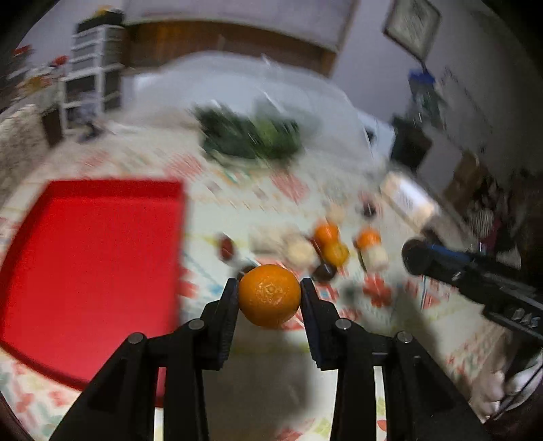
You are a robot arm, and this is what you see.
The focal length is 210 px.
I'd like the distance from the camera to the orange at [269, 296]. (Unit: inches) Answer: 4.2 inches
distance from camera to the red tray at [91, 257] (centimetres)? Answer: 15.8 centimetres
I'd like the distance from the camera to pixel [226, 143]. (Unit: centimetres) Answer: 29.9 centimetres
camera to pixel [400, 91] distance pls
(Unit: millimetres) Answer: 1172 millimetres
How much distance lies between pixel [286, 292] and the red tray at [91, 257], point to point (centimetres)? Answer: 20.3 centimetres
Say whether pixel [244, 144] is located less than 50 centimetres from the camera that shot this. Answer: yes
